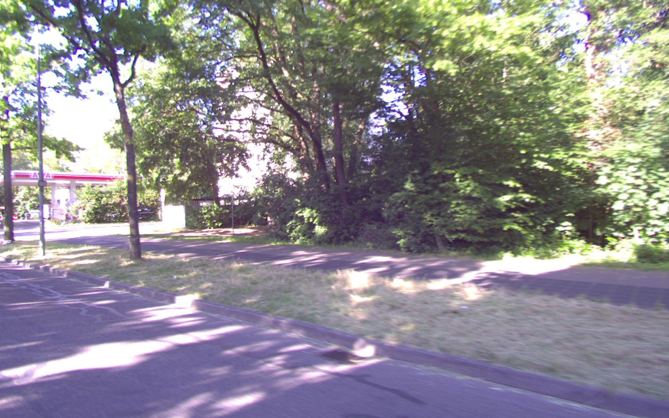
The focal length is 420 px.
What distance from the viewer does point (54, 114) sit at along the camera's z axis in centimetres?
2196

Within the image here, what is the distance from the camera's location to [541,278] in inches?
311

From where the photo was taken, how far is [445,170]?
1128 centimetres

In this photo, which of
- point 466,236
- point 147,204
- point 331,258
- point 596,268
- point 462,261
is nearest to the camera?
point 596,268

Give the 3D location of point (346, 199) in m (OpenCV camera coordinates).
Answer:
(0.48, -0.38, 17.18)

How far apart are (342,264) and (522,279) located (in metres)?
3.96

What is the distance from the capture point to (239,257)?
11.9m

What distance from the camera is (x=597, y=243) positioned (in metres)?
13.6

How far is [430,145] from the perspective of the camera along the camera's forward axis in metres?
12.0

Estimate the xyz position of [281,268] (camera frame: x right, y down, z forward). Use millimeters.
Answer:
(-1188, 1296, 9439)

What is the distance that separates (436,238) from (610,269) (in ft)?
14.9

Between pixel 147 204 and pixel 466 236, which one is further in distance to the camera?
pixel 147 204

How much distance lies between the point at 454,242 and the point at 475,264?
2746 mm

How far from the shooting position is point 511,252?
1189 cm

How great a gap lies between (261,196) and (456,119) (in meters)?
11.0

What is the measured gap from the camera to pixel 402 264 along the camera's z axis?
386 inches

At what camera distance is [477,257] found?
10.9m

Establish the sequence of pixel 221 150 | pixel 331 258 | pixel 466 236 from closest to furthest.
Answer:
pixel 331 258 → pixel 466 236 → pixel 221 150

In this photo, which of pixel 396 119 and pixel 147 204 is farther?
pixel 147 204

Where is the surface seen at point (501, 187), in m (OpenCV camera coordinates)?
(4.36, -0.55, 11.43)

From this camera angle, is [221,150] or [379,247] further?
[221,150]

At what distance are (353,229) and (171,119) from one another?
485 inches

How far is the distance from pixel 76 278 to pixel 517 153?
1182 centimetres
